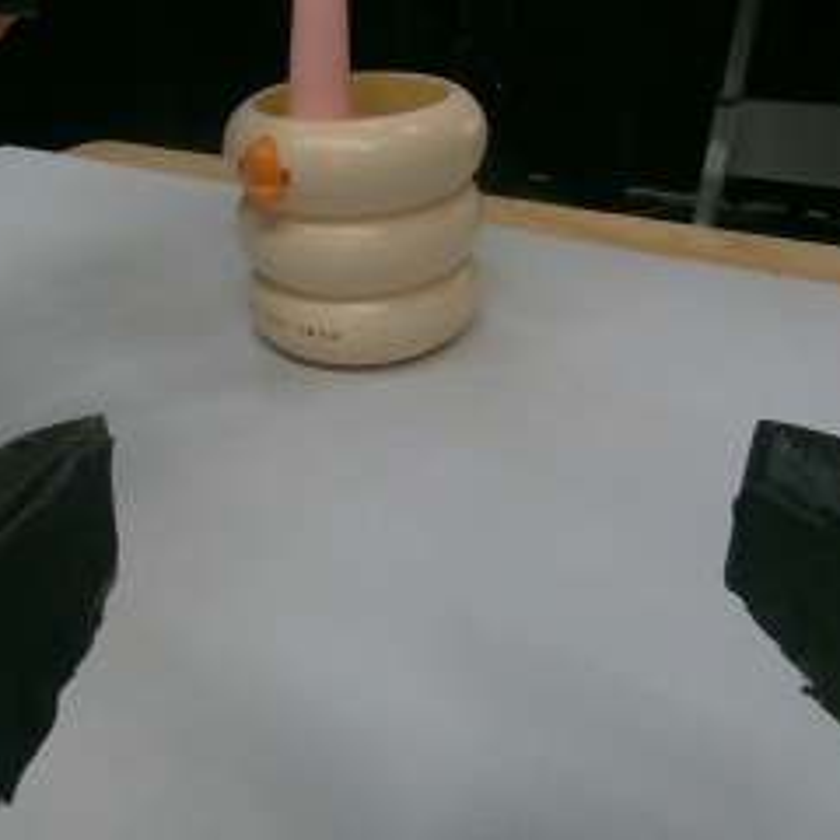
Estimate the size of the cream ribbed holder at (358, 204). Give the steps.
Actual span ≈ 9.2 cm
Edge pixels: (352, 118), (385, 360)
Span in the image = √((385 − 352)² + (360 − 118)²) = 244 px
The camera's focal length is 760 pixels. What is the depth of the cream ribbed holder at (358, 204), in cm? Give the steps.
Depth = focal length × actual span ÷ span in the image = 760 × 9.2 ÷ 244 = 28.7 cm
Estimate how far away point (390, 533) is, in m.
0.24
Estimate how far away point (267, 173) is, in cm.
26.9
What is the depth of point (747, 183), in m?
1.61
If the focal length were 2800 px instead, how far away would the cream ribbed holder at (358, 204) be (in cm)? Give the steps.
Depth = focal length × actual span ÷ span in the image = 2800 × 9.2 ÷ 244 = 105.6 cm
